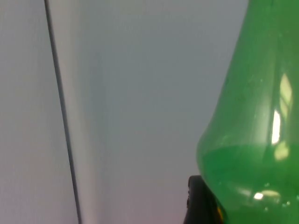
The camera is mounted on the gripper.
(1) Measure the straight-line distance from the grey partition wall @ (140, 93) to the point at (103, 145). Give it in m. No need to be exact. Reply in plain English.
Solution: Somewhere around 0.05 m.
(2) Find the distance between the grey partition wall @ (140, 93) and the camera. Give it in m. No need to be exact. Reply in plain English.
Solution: Looks like 0.23 m.
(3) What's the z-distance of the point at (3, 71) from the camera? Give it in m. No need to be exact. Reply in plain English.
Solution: The camera is 0.18 m from the point at (3, 71).
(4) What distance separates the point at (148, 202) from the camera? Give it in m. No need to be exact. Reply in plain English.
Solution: Close to 0.26 m.
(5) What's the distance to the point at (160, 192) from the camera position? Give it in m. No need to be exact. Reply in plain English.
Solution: Depth: 0.27 m.
